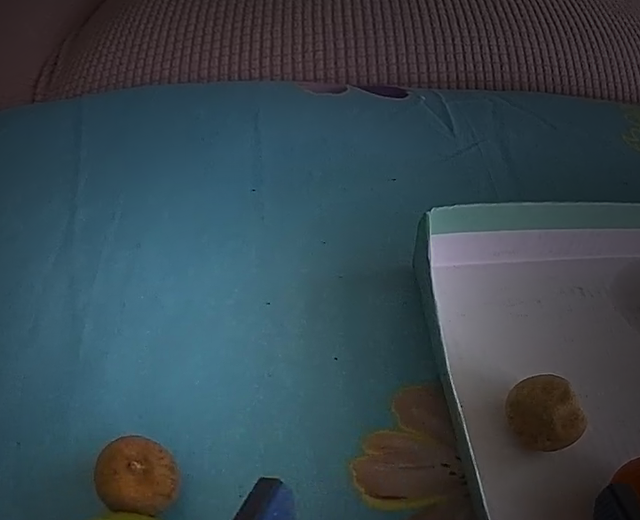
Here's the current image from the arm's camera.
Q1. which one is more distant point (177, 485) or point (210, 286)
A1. Depth comparison of point (177, 485) and point (210, 286): the farther is point (210, 286).

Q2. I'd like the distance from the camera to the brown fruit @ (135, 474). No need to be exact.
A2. The z-distance from the camera to the brown fruit @ (135, 474) is 6 inches.

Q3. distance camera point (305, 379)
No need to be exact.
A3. From the lens, point (305, 379) is about 7 inches away.

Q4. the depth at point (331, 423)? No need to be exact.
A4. The camera's distance to point (331, 423) comes out to 7 inches.

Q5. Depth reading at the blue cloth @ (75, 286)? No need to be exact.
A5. The blue cloth @ (75, 286) lies at roughly 8 inches from the camera.

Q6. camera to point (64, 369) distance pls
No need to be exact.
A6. The camera is separated from point (64, 369) by 7 inches.

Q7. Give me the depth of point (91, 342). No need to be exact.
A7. Point (91, 342) appears at a camera distance of 7 inches.

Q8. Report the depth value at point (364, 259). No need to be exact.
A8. From the viewpoint of this photo, point (364, 259) is 8 inches away.

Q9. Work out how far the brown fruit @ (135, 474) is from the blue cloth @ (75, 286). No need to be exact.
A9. The actual distance between the brown fruit @ (135, 474) and the blue cloth @ (75, 286) is close to 4 inches.

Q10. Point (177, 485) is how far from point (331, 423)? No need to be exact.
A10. The direct distance between point (331, 423) and point (177, 485) works out to 2 inches.

